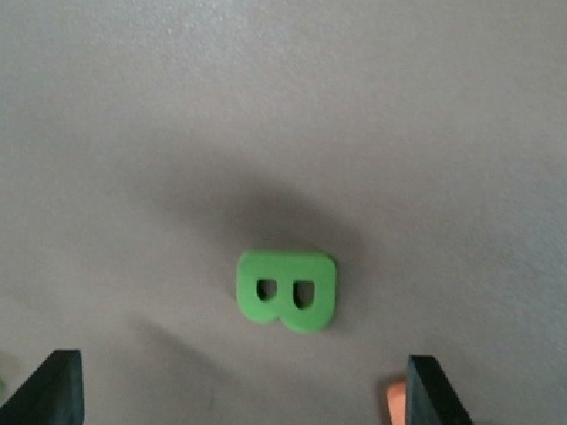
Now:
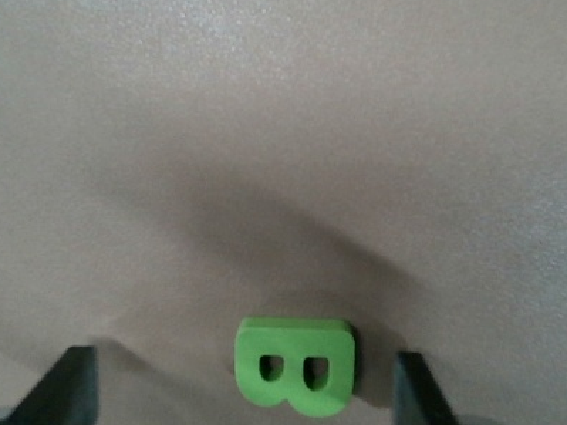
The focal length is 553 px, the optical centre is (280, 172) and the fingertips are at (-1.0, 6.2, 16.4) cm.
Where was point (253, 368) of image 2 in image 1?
[251, 290]
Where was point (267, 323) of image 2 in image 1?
[264, 253]
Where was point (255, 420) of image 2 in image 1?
[252, 335]
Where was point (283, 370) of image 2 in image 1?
[276, 291]
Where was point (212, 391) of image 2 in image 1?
[215, 312]
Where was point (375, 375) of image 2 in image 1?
[354, 299]
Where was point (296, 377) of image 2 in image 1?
[287, 298]
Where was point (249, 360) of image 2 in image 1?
[248, 283]
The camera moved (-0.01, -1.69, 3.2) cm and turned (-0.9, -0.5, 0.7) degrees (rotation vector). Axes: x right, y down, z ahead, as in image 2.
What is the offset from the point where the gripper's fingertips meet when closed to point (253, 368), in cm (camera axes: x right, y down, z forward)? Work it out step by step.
In image 1: (251, 290)
Lens distortion: small
With the camera's turn undone = (251, 290) rotated by (0.9, 0.5, -0.7) degrees = (257, 281)
Shift in y = 281 - 368 = -87 px
Pixels from centre = 281 - 172 = 109 px
Depth = (focal length * move down - pixels from centre * move ahead) / shift = (553 * (-1.69) - 109 * 3.2) / (-87) = (-934.57 - 348.8) / (-87) = -1283.37 / (-87) = 14.8 cm
Right of the camera = (x - centre x) * depth / focal length = (253 - 280) * 14.8 / 553 = -0.7 cm
Down from the camera = (y - centre y) * depth / focal length = (368 - 172) * 14.8 / 553 = 5.2 cm
From the fingertips = (right, down, depth) - fingertips = (-0.7, 5.2, 14.8) - (-1.0, 6.2, 16.4) = (0.3, -1.0, -1.6) cm
If I closed now, would that point be between the fingertips? maybe
